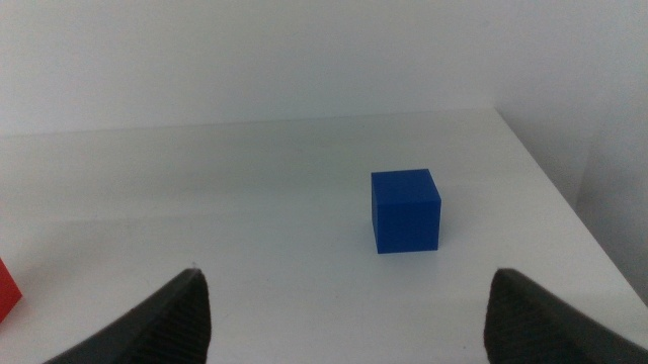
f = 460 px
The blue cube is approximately 5cm in width.
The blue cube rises 5cm from the table.
